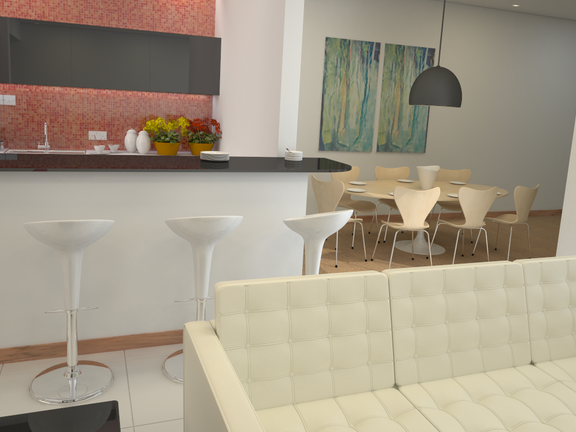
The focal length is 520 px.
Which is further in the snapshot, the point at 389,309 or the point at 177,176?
the point at 177,176

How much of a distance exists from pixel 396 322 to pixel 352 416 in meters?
0.46

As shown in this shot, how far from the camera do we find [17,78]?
5256mm

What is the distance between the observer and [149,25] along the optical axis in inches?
233

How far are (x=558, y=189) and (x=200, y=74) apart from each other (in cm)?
638

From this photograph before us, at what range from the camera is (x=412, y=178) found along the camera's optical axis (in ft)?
25.1

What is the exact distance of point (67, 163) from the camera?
125 inches

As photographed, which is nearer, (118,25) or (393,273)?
(393,273)

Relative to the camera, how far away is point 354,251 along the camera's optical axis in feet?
19.7

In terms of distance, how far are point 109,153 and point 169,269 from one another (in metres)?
2.79

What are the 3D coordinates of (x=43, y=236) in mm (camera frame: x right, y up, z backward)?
(-1248, -106, -2642)

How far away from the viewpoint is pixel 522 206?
225 inches

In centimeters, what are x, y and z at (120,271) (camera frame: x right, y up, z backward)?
(-107, -36, -332)

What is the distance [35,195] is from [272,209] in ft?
4.89

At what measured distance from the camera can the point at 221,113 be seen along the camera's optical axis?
19.5 feet

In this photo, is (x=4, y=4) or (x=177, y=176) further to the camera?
(x=4, y=4)

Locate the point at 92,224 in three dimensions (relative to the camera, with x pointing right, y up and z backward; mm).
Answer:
(-1007, -44, -2670)

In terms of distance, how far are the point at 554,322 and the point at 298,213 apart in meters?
1.73

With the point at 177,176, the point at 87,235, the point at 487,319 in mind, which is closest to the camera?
the point at 487,319

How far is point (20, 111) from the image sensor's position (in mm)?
5649

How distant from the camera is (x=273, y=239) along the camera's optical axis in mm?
3651

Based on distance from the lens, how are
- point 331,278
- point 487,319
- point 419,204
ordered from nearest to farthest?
point 331,278, point 487,319, point 419,204

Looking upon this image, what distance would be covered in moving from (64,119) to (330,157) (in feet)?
11.1
